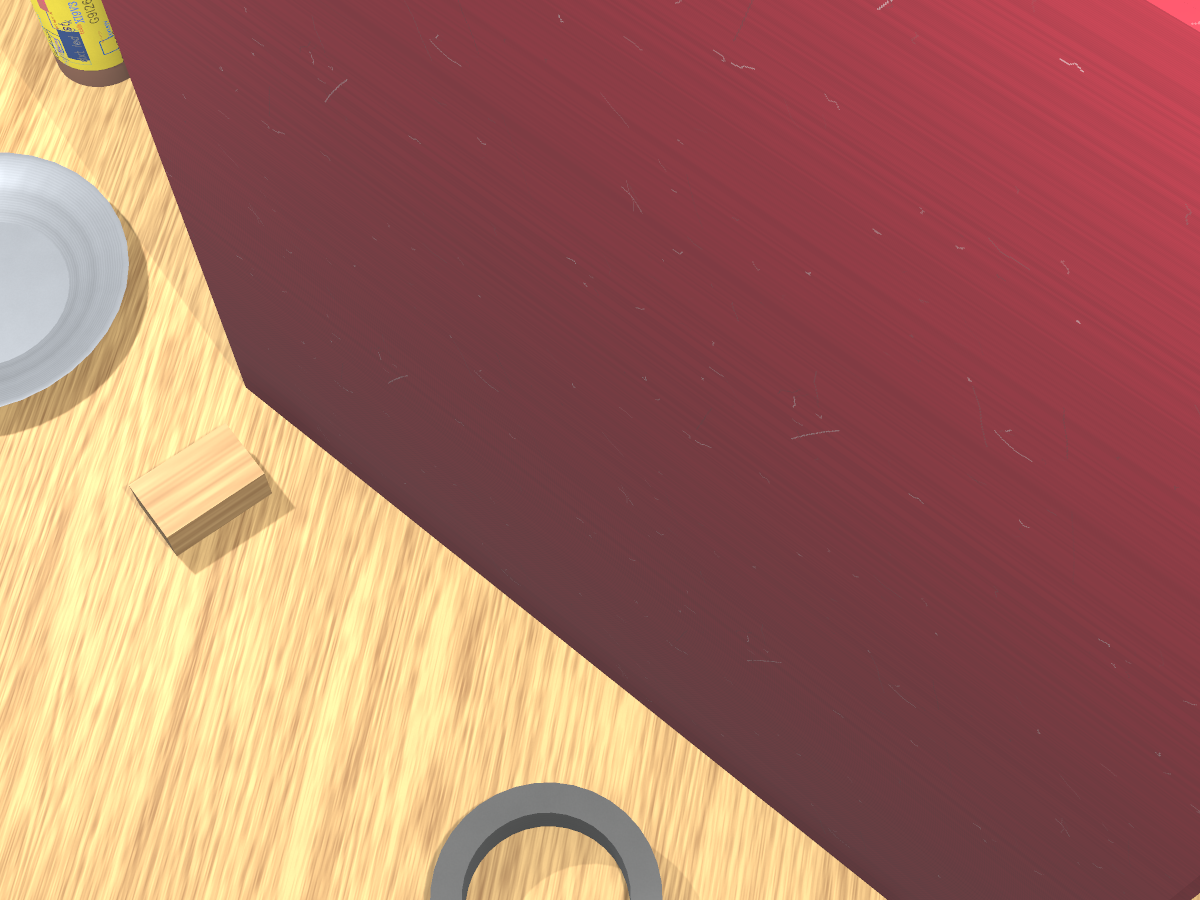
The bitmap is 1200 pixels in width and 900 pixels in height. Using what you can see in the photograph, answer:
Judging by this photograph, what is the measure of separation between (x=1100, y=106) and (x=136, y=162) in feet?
2.517

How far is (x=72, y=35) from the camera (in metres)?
1.007

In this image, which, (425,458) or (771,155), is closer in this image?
(771,155)

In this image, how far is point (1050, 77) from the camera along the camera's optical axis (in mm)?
356

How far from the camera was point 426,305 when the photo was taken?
0.685 metres

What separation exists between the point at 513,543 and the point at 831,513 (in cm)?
28.4

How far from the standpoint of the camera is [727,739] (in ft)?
2.713

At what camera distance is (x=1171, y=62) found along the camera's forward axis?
331 millimetres

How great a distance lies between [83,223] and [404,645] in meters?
0.303

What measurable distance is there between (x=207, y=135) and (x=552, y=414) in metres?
0.179

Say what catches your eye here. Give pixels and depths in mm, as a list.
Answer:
- block (201, 489): 907 mm

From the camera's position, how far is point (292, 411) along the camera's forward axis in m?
0.930

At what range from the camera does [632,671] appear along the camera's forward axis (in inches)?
33.54

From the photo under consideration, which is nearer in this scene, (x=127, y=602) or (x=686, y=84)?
(x=686, y=84)

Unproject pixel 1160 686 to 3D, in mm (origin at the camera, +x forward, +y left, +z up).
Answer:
(507, -156, -66)

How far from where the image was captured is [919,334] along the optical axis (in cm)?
45.9

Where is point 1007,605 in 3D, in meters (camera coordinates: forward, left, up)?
(0.536, -0.120, -0.046)

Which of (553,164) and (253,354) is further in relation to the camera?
(253,354)
